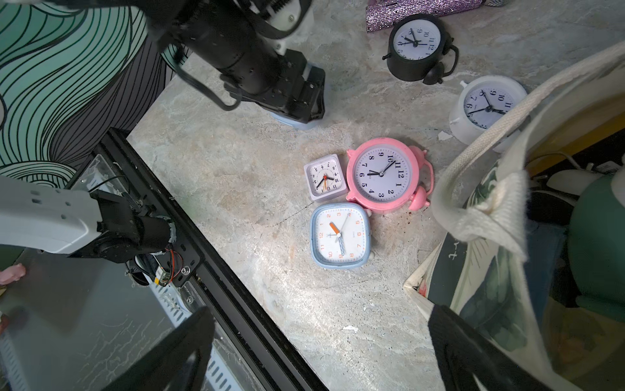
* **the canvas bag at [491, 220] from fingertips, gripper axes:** Right 3.2 inches; up 1.2 inches; forward 1.0 inches.
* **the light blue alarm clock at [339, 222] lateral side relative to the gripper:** Right.
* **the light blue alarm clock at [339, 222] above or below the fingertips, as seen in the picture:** Above.
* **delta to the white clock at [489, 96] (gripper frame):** Right 9.7 inches; up 2.5 inches; forward 11.1 inches.
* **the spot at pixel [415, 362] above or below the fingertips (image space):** Below.
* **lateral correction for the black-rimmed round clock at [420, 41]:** Right.
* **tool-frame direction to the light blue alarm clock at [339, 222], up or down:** Down.
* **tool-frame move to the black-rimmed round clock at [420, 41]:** Right 6.4 inches; up 5.3 inches; forward 14.2 inches.
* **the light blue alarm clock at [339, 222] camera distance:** 13.6 inches.
